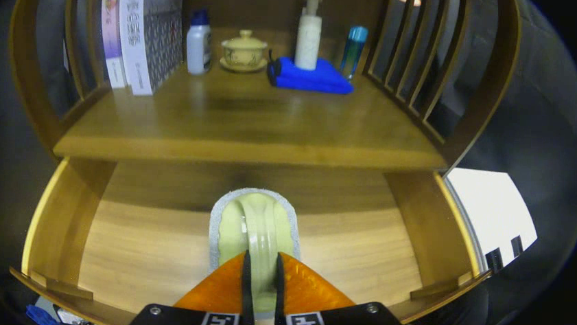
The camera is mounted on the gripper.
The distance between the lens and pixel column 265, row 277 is 5 inches.
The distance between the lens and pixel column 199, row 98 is 11 inches.
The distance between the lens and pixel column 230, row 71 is 14 inches.
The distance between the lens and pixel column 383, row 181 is 15 inches.
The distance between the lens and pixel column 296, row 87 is 13 inches.
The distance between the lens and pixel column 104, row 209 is 9 inches.
